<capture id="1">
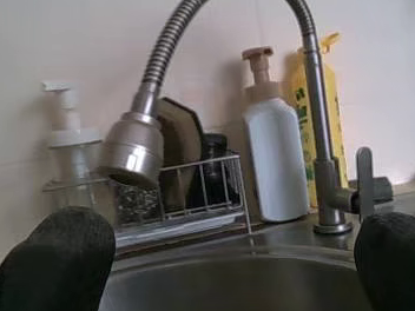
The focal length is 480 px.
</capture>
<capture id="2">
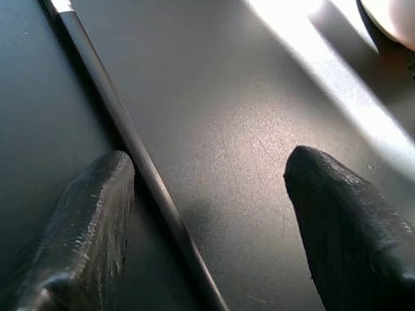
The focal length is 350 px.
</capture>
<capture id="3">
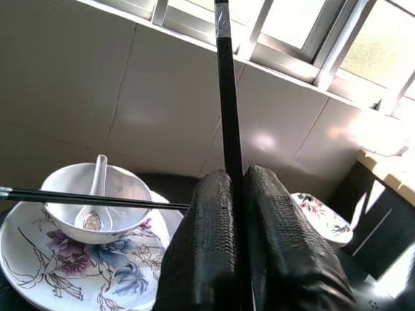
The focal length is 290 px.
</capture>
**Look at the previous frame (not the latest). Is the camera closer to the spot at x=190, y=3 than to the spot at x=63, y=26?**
no

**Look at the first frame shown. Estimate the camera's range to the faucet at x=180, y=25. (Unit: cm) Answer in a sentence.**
The camera sees the faucet at x=180, y=25 at a depth of 34.8 cm.

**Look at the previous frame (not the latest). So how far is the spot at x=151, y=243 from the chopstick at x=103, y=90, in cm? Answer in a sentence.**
The Euclidean distance from the spot at x=151, y=243 to the chopstick at x=103, y=90 measures 5.4 cm.

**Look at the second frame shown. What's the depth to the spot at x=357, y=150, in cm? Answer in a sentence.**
Along the camera's viewing axis, the spot at x=357, y=150 is 18.3 cm out.

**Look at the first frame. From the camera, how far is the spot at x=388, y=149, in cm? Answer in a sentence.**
From the lens, the spot at x=388, y=149 is about 60.0 cm away.

